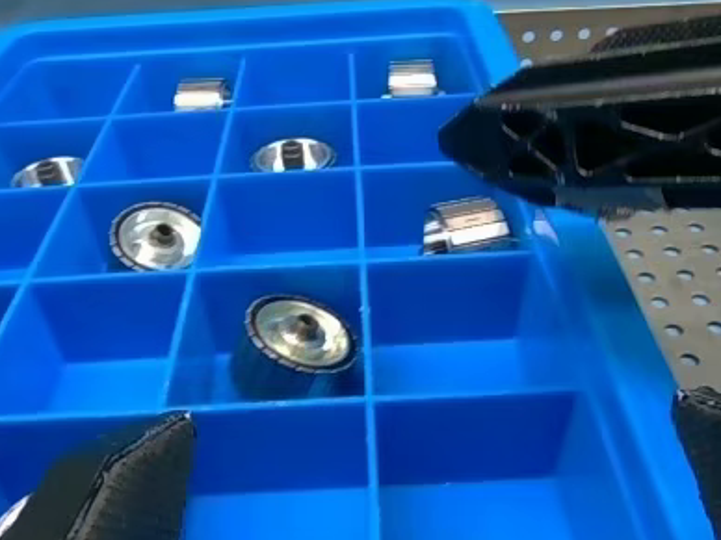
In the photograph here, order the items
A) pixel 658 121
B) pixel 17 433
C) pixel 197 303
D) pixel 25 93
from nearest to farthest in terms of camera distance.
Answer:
pixel 658 121 → pixel 17 433 → pixel 197 303 → pixel 25 93

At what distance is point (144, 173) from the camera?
0.303 metres

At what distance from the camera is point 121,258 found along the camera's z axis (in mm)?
244

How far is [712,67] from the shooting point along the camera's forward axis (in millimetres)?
128

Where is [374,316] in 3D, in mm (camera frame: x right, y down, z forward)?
(5, 15, 233)

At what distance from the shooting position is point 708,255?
0.294 metres

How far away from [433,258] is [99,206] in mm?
121

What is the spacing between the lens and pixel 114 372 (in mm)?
235

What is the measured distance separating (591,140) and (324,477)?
0.359ft

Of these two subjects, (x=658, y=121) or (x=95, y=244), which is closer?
(x=658, y=121)

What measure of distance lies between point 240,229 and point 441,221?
0.076 metres

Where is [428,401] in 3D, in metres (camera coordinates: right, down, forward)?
(0.017, 0.032, 0.177)

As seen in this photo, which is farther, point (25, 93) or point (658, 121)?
point (25, 93)

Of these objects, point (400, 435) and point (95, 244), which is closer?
point (400, 435)

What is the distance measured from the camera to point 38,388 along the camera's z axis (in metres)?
0.220

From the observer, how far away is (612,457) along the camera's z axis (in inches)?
6.04

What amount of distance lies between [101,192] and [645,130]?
187 millimetres

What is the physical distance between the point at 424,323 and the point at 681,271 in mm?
118

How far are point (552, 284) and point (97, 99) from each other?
9.28 inches

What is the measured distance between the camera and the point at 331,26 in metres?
0.338

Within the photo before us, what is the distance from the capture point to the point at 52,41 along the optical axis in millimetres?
335

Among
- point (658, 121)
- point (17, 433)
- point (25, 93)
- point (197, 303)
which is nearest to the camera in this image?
point (658, 121)

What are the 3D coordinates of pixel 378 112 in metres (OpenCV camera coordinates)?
(0.007, -0.063, 0.300)
